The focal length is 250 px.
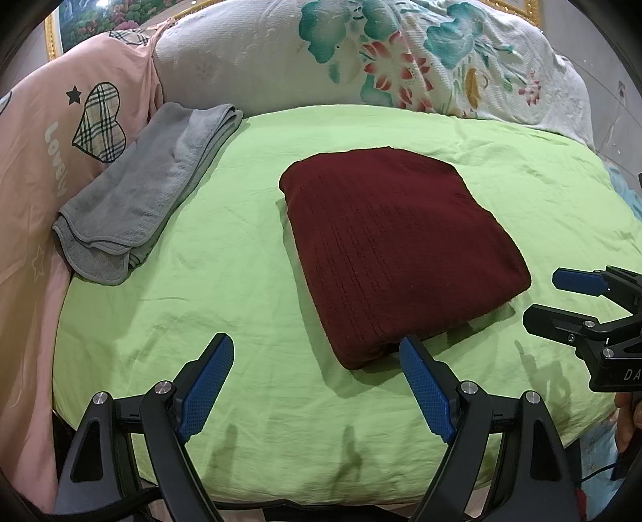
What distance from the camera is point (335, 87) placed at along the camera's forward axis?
19.47 inches

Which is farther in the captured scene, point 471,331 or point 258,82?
point 258,82

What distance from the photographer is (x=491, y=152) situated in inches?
15.65

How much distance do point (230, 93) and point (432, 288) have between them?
65.5 cm

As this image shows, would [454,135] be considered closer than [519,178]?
No

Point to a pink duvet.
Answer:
(60, 132)

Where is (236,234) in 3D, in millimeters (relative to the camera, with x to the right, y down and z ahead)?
(-112, -49, 329)

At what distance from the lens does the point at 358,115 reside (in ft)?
1.63

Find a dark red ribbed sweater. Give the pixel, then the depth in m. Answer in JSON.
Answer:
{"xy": [397, 249], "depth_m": 0.193}

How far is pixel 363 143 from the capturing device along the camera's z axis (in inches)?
17.13

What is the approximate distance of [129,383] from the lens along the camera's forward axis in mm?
199

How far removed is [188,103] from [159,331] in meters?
0.62

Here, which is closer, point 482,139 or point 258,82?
point 482,139

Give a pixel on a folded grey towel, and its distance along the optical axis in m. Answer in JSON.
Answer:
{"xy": [148, 192], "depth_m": 0.351}

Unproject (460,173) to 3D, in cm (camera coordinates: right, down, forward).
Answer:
(27.4, -18.3, 39.2)

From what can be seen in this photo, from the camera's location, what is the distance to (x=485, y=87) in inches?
17.14

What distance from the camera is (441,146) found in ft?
1.39

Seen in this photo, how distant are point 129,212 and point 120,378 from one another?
10.50 inches

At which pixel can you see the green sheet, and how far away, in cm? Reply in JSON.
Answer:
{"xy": [200, 281], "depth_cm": 28.4}

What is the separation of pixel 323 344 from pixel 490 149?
533 millimetres

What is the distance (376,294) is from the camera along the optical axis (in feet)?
0.58

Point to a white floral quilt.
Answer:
(401,60)
